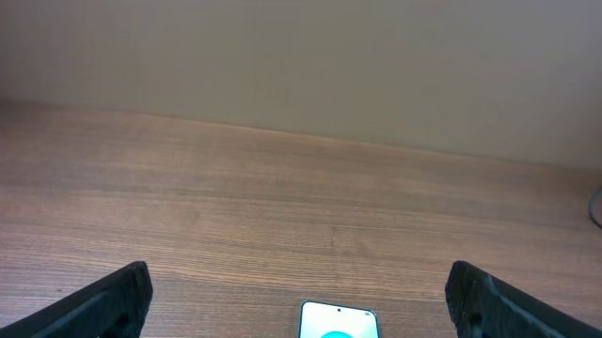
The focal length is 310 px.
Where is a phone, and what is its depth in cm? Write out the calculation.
Position in the image: (329, 320)
Edges: (300, 319), (376, 319)
Apparent size = 376 - 300 = 76 px
True size ≈ 6.8 cm
Distance from the camera = focal length · true size / apparent size = 310 · 6.8 / 76 = 27.7 cm
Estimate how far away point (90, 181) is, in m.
0.390
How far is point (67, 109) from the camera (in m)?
0.565
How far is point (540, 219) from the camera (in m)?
0.474
